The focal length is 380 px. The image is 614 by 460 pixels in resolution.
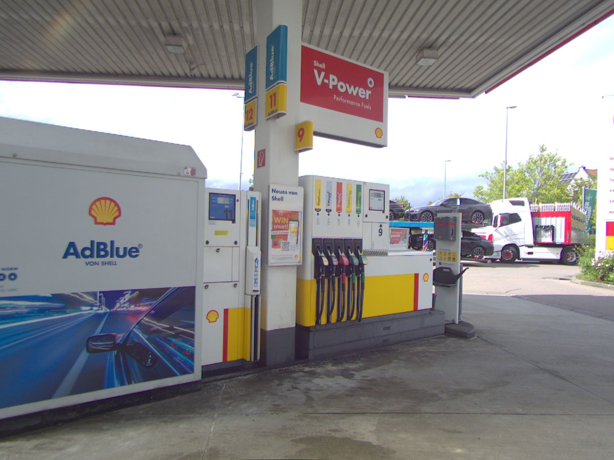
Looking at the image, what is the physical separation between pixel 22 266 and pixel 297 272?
2733 millimetres

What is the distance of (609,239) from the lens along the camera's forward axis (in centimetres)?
1552

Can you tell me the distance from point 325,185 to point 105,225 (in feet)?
8.16

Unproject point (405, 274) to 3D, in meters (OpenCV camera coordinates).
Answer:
(1.40, 0.60, 5.46)

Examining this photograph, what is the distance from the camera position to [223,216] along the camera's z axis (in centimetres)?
388

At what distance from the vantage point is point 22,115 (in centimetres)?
270

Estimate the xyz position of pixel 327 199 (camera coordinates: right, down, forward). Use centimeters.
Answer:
(24, -35, 460)

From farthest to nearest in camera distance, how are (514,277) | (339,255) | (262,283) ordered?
(514,277) > (339,255) > (262,283)

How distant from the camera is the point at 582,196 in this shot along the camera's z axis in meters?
41.6

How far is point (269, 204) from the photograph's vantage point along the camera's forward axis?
4.14m

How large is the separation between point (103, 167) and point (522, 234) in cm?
2559

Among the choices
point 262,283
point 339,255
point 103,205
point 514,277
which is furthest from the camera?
point 514,277

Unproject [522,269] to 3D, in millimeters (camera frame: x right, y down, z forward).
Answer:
(10346, 1850, 18822)

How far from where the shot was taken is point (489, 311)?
7.89m

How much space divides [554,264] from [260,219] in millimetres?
22907

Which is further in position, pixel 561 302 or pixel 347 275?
pixel 561 302

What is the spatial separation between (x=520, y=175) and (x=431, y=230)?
61845mm

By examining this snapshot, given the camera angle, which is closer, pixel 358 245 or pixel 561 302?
pixel 358 245

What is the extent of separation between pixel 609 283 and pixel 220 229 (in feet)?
48.1

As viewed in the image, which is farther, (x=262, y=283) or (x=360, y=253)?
(x=360, y=253)

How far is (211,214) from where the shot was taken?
12.4 feet

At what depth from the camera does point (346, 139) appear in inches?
201

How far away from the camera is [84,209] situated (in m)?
2.98
